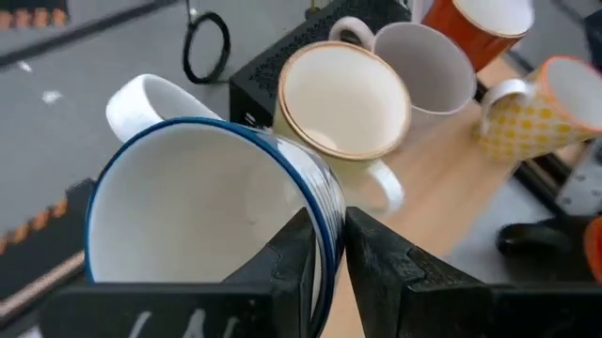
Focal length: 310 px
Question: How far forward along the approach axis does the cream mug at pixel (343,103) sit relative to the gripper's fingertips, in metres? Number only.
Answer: 0.112

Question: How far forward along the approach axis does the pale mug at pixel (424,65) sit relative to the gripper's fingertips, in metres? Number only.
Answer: 0.210

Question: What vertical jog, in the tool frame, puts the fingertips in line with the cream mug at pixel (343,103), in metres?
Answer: 0.028 up

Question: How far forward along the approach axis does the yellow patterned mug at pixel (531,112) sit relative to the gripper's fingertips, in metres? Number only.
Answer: 0.200

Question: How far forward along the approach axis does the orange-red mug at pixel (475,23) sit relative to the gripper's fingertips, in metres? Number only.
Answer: 0.210

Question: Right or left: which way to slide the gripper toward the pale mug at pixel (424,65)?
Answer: right

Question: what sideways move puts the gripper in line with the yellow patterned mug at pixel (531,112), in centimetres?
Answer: 21.1 right

